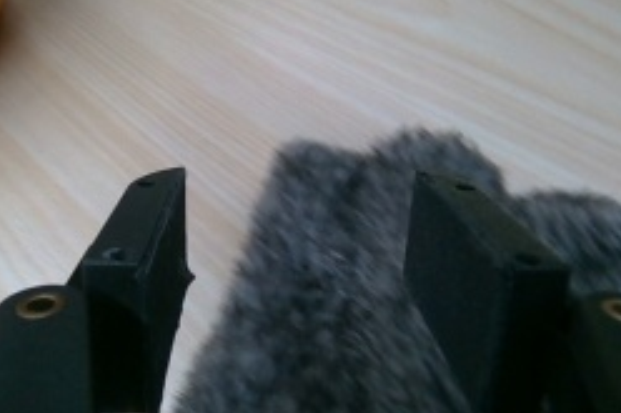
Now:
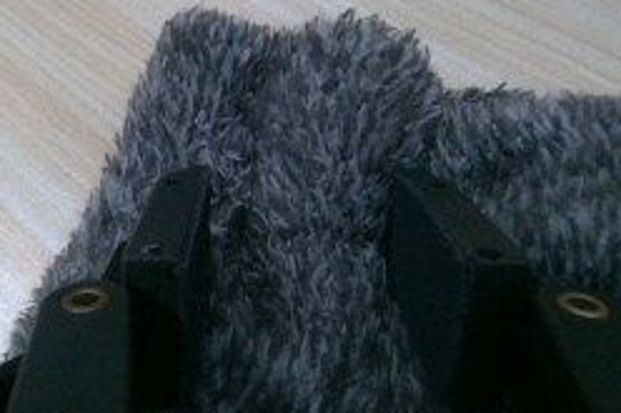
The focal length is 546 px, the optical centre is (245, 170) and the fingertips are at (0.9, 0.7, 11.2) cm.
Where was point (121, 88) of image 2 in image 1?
[251, 188]
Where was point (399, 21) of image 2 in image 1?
[490, 128]
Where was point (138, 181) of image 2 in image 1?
[263, 281]
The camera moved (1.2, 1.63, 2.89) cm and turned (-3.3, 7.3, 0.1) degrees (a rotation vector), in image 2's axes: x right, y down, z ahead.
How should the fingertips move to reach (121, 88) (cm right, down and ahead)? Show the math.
In image 1: (251, 188)
Lens distortion: small
Corrected for the turn = (251, 188) rotated by (3.3, -7.3, -0.1) degrees = (181, 157)
Parallax in y = 157 - 88 = 69 px
Pixels from centre = 157 - 170 = -13 px
Depth = (focal length * move down - pixels from centre * move ahead) / parallax = (546 * 1.63 - (-13) * 2.89) / 69 = (889.98 - (-37.57)) / 69 = 927.55 / 69 = 13.4 cm
Right of the camera = (x - centre x) * depth / focal length = (121 - 245) * 13.4 / 546 = -3.0 cm
Down from the camera = (y - centre y) * depth / focal length = (88 - 170) * 13.4 / 546 = -2.0 cm
From the fingertips = (right, down, depth) - fingertips = (-3.0, -2.0, 13.4) - (0.9, 0.7, 11.2) = (-3.9, -2.7, 2.2) cm
Between the fingers? no
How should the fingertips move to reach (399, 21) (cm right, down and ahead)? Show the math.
In image 1: (490, 128)
Lens distortion: small
Corrected for the turn = (490, 128) rotated by (3.3, -7.3, -0.1) degrees = (412, 99)
Parallax in y = 99 - 21 = 78 px
Pixels from centre = 99 - 170 = -71 px
Depth = (focal length * move down - pixels from centre * move ahead) / parallax = (546 * 1.63 - (-71) * 2.89) / 78 = (889.98 - (-205.19)) / 78 = 1095.17 / 78 = 14.0 cm
Right of the camera = (x - centre x) * depth / focal length = (399 - 245) * 14.0 / 546 = 3.9 cm
Down from the camera = (y - centre y) * depth / focal length = (21 - 170) * 14.0 / 546 = -3.8 cm
From the fingertips = (right, down, depth) - fingertips = (3.9, -3.8, 14.0) - (0.9, 0.7, 11.2) = (3.0, -4.5, 2.8) cm
Between the fingers? no
